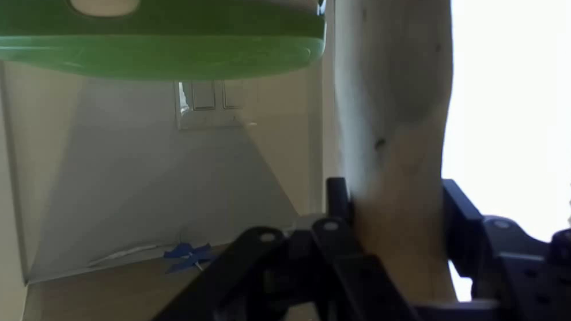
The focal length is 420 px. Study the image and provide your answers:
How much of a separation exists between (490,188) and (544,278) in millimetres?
1250

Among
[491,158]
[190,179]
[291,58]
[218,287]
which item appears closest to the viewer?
[218,287]

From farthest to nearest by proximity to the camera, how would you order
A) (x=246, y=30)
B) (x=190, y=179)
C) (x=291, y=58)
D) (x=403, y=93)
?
(x=190, y=179) → (x=291, y=58) → (x=246, y=30) → (x=403, y=93)

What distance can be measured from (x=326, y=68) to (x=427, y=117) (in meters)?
0.602

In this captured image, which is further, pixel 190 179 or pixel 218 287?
pixel 190 179

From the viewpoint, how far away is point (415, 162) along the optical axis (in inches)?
5.27

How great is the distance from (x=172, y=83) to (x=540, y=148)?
114.1 centimetres

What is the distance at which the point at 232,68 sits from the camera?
345mm

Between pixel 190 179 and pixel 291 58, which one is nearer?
pixel 291 58

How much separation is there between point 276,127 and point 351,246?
0.587 metres

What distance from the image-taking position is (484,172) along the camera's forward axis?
1.197m

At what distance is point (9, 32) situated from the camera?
271mm

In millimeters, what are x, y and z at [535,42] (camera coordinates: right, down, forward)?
(721, -341, 1173)

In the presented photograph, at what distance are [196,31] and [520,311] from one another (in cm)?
23.3

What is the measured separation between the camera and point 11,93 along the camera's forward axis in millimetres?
532

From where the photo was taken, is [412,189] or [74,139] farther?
[74,139]

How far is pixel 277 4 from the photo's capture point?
267mm

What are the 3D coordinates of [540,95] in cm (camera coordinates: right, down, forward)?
(75.9, -19.4, 121.5)

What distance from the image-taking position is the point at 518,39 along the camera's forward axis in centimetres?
114.7

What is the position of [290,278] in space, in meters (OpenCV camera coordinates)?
(0.001, 0.033, 0.120)

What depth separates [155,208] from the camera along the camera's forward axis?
2.051ft

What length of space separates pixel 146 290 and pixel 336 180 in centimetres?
44.3

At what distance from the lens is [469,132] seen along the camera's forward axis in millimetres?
1157
